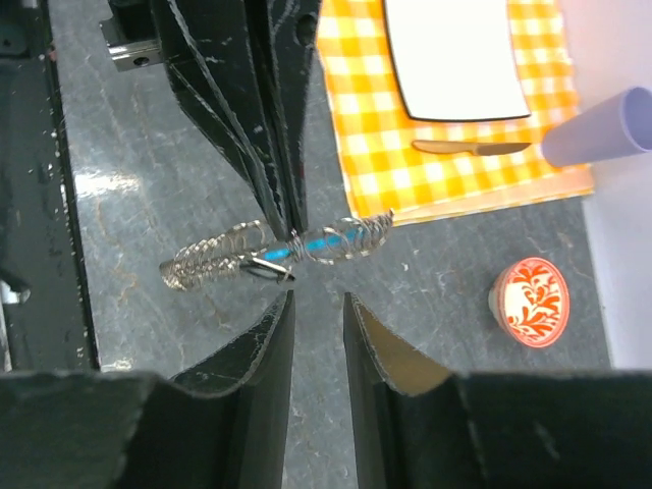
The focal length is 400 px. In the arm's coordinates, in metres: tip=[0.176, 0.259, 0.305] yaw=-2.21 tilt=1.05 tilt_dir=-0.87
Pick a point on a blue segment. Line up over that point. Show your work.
Blue segment: at (329, 243)
Going straight down, the gripper lands at: (217, 302)
Error right in the picture ~ 0.012 m
Error up in the picture ~ 0.025 m
Picture right, in the arm's axes = (cos(yaw), sin(yaw)) = (cos(-2.21), sin(-2.21)) = (-0.597, -0.803)
Picture up, in the arm's axes = (-sin(yaw), cos(yaw)) = (0.803, -0.597)
Move = error right * picture right + error up * picture up = 0.012 * (-0.597, -0.803) + 0.025 * (0.803, -0.597) = (0.013, -0.025) m
Goal = tip + move = (0.176, 0.259) + (0.013, -0.025) = (0.189, 0.234) m
Length of the move = sqrt(0.013**2 + (-0.025)**2) = 0.028 m
Lined up before the move (within 0.02 m)? 0.028 >= 0.02, so no
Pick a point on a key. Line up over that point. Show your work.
Key: at (270, 267)
Going straight down, the gripper lands at: (217, 302)
Error right in the picture ~ -0.011 m (measured parallel to the ground, though from here the point appears right of the landing spot)
Error up in the picture ~ 0.016 m
Picture right, in the arm's axes = (cos(yaw), sin(yaw)) = (cos(-2.21), sin(-2.21)) = (-0.597, -0.803)
Picture up, in the arm's axes = (-sin(yaw), cos(yaw)) = (0.803, -0.597)
Move = error right * picture right + error up * picture up = -0.011 * (-0.597, -0.803) + 0.016 * (0.803, -0.597) = (0.019, -0.001) m
Goal = tip + move = (0.176, 0.259) + (0.019, -0.001) = (0.195, 0.258) m
Length of the move = sqrt(0.019**2 + (-0.001)**2) = 0.019 m
Lined up before the move (within 0.02 m)? 0.019 < 0.02, so yes
